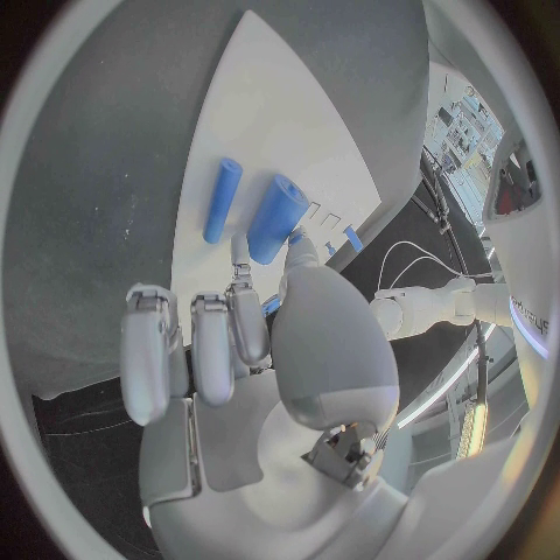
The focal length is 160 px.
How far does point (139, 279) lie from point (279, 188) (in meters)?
0.137

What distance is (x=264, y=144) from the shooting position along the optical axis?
0.296 ft

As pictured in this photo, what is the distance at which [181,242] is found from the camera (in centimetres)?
11.2

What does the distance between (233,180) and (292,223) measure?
5.3cm

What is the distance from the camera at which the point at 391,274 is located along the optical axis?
0.608 meters

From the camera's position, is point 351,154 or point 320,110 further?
point 351,154

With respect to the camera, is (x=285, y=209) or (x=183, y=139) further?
(x=285, y=209)

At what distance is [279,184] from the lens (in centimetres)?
10.6

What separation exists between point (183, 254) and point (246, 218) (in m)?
0.061

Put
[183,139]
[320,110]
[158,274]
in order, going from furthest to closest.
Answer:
[158,274] → [320,110] → [183,139]

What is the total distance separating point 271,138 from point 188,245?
9.2cm

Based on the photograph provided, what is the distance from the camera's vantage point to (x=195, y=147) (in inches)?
2.71

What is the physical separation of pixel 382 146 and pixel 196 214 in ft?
0.760

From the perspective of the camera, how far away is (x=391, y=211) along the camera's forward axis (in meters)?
0.456

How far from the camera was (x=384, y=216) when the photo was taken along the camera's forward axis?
17.36 inches

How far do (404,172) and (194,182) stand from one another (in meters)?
0.415

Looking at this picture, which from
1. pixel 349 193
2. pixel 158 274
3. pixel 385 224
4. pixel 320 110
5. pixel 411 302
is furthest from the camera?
pixel 385 224

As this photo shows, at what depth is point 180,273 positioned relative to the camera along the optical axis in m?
0.137

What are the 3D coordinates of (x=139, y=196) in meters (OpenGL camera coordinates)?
(-0.081, 0.040, -0.069)

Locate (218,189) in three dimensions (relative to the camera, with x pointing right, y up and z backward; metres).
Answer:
(-0.033, 0.043, -0.085)

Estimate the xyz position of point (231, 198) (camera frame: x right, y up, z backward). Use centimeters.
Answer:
(-2.7, 4.1, -9.2)

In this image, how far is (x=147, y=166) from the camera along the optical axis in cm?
6.1

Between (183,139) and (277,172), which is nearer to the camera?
(183,139)
